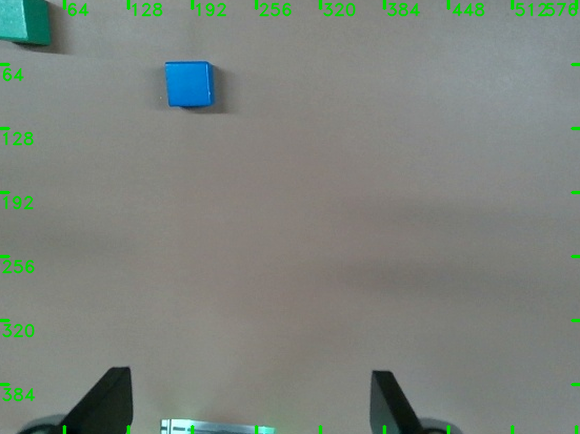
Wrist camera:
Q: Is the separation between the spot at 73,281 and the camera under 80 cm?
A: yes
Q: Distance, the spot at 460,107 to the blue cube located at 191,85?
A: 34.8 cm
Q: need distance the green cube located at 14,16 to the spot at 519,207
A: 68.2 cm
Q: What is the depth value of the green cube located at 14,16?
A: 44.4 cm
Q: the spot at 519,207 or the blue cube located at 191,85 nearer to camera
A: the blue cube located at 191,85
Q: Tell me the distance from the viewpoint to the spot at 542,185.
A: 58.3 cm
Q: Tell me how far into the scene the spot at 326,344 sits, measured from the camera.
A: 64.3 cm
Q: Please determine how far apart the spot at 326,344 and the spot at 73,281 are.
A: 39.8 cm
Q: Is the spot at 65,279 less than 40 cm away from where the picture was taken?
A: no
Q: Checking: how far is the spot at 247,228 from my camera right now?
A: 58.0 cm
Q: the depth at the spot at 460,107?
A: 54.6 cm
